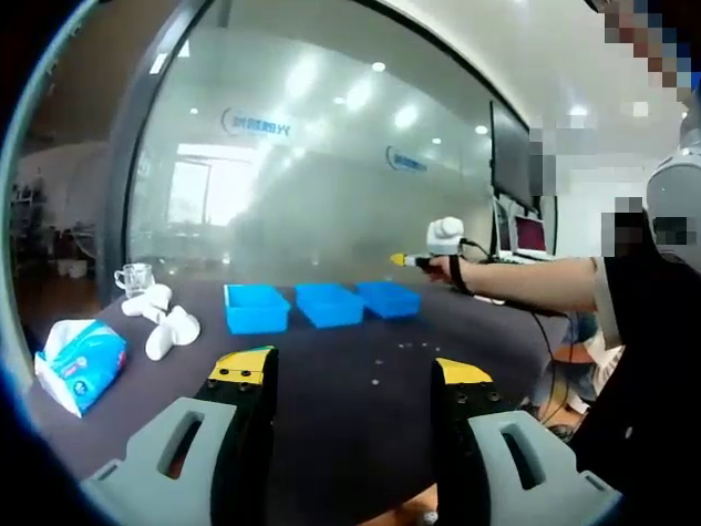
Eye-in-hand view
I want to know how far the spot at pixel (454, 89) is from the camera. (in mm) ~1045 mm
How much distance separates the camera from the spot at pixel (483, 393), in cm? ~7 cm
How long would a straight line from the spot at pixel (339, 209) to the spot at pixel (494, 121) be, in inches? ~28 in
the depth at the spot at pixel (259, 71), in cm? ~58 cm
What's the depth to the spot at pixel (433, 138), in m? ~1.00 m
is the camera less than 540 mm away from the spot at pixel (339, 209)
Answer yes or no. no
